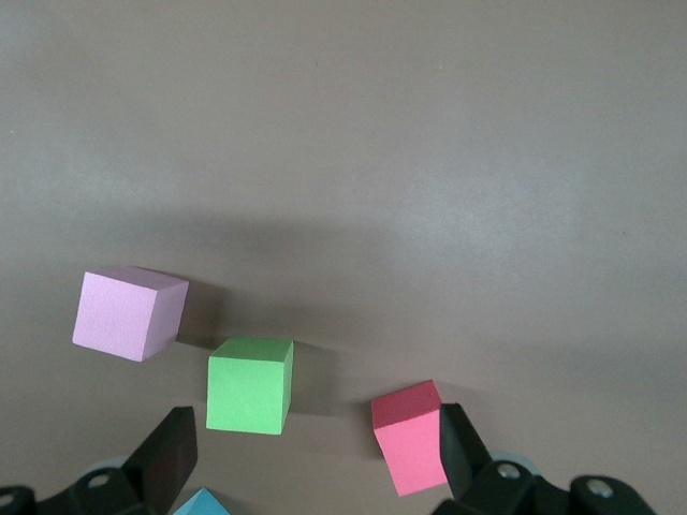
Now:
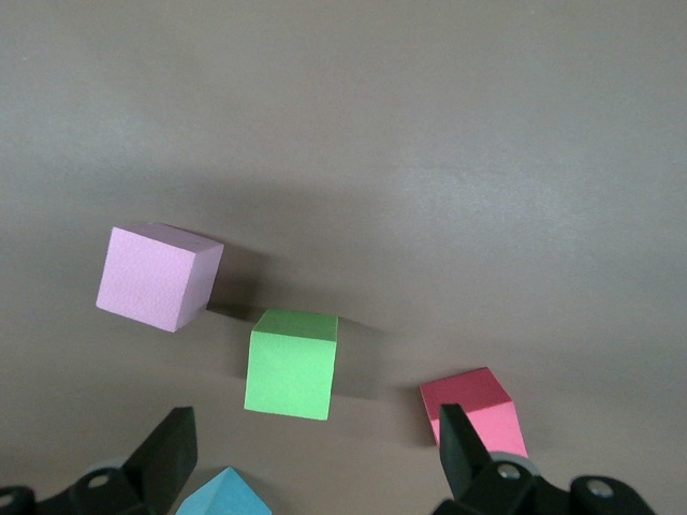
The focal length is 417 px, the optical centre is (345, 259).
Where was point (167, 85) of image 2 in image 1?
[134, 146]
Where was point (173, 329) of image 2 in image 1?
[140, 359]
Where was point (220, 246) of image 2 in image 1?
[185, 283]
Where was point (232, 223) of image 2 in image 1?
[195, 262]
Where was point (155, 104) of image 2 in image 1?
[124, 163]
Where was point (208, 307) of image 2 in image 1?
[177, 338]
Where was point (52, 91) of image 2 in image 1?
[35, 157]
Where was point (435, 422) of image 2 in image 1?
[381, 434]
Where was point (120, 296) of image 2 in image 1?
[93, 332]
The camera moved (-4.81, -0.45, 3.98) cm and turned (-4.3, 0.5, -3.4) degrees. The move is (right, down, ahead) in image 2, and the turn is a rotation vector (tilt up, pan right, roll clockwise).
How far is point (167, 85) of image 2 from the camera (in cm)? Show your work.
Match in image 1: (134, 146)
Lens distortion: small
Without the rotation = (134, 146) rotated by (4.3, -0.5, 3.4) degrees = (132, 98)
Disparity in x = 132 - 167 = -35 px
Pixels from centre = 132 - 345 = -213 px
Depth = (focal length · move right - pixels from centre · move ahead) / disparity = (417 · (-4.81) - (-213) · 3.98) / (-35) = (-2005.77 - (-847.74)) / (-35) = -1158.03 / (-35) = 33.1 cm
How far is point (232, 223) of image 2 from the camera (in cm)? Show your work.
Match in image 1: (195, 262)
Lens distortion: small
Without the rotation = (195, 262) rotated by (4.3, -0.5, 3.4) degrees = (191, 222)
Disparity in x = 191 - 232 = -41 px
Pixels from centre = 191 - 345 = -154 px
Depth = (focal length · move right - pixels from centre · move ahead) / disparity = (417 · (-4.81) - (-154) · 3.98) / (-41) = (-2005.77 - (-612.92)) / (-41) = -1392.85 / (-41) = 34.0 cm
